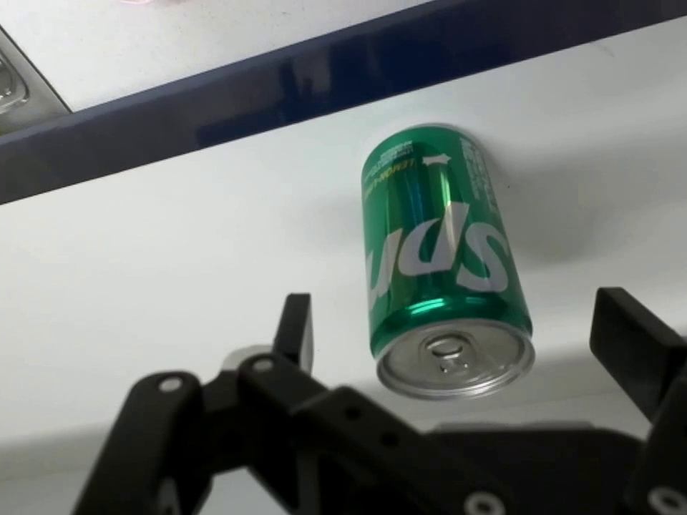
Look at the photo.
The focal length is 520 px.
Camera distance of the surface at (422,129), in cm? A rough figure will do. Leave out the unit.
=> 22
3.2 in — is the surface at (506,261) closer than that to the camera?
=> Nope
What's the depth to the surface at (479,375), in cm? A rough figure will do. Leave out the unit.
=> 19
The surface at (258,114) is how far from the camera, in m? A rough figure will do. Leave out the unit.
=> 0.24
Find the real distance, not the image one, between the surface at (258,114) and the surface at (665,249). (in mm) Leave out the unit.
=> 232
